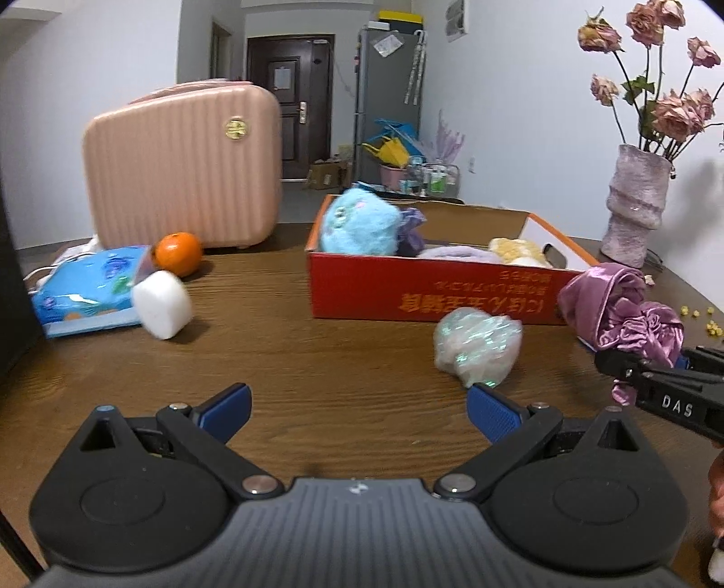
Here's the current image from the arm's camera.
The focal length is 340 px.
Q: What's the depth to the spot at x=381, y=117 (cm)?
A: About 262.8 centimetres from the camera.
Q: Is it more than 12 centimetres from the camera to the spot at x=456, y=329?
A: Yes
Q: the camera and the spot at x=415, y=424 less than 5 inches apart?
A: No
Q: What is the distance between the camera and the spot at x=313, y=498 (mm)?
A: 55 millimetres from the camera.
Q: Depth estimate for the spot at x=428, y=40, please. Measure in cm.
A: The spot at x=428, y=40 sits about 217.5 centimetres away.
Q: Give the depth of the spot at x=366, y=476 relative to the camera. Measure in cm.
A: Estimated at 18.8 centimetres.
